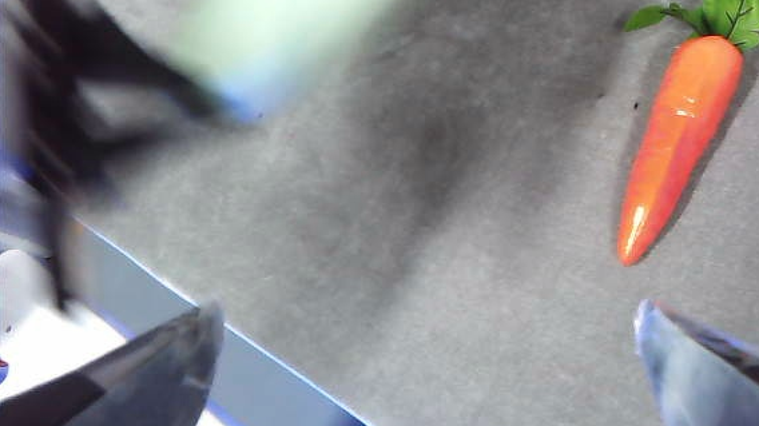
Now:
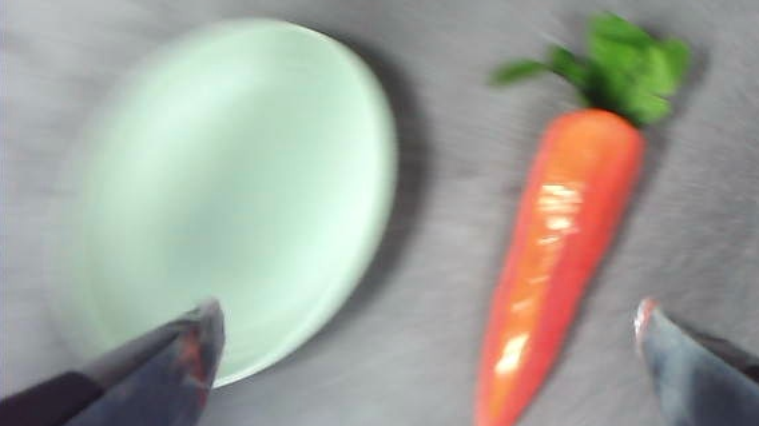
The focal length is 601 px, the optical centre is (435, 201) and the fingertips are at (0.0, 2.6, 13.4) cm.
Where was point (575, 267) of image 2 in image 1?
[692, 144]
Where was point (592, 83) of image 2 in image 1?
[704, 20]
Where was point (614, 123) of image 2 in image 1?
[722, 44]
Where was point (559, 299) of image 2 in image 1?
[680, 166]
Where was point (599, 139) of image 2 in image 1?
[711, 55]
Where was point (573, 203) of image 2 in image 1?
[692, 97]
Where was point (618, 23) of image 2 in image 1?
out of view
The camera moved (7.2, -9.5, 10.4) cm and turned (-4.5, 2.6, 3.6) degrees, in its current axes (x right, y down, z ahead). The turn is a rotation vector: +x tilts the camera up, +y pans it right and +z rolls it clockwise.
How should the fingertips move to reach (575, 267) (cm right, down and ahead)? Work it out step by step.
In image 1: (692, 144)
Lens distortion: small
Without the rotation = (692, 144) rotated by (4.5, -2.6, -3.6) degrees = (658, 82)
Disparity in y = 82 − 267 = -185 px
Pixels from centre = 82 − 201 = -119 px
Depth = (focal length × move down − pixels from centre × move ahead) / disparity = (601 × (-9.5) − (-119) × 10.4) / (-185) = (-5709.5 − (-1237.6)) / (-185) = -4471.9 / (-185) = 24.2 cm
Right of the camera = (x − centre x) × depth / focal length = (575 − 435) × 24.2 / 601 = 5.6 cm
Down from the camera = (y − centre y) × depth / focal length = (267 − 201) × 24.2 / 601 = 2.7 cm
From the fingertips = (right, down, depth) − fingertips = (5.6, 2.7, 24.2) − (0.0, 2.6, 13.4) = (5.6, 0.1, 10.8) cm
Between the fingers? no
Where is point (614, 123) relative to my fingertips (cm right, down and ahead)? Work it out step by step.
In image 1: (722, 44)
Lens distortion: small
Without the rotation = (722, 44) rotated by (4.5, -2.6, -3.6) degrees = (684, -21)
Disparity in y = -21 − 123 = -144 px
Pixels from centre = -21 − 201 = -222 px
Depth = (focal length × move down − pixels from centre × move ahead) / disparity = (601 × (-9.5) − (-222) × 10.4) / (-144) = (-5709.5 − (-2308.8)) / (-144) = -3400.7 / (-144) = 23.6 cm
Right of the camera = (x − centre x) × depth / focal length = (614 − 435) × 23.6 / 601 = 7.0 cm
Down from the camera = (y − centre y) × depth / focal length = (123 − 201) × 23.6 / 601 = -3.1 cm
From the fingertips = (right, down, depth) − fingertips = (7.0, -3.1, 23.6) − (0.0, 2.6, 13.4) = (7.0, -5.7, 10.2) cm
Between the fingers? no
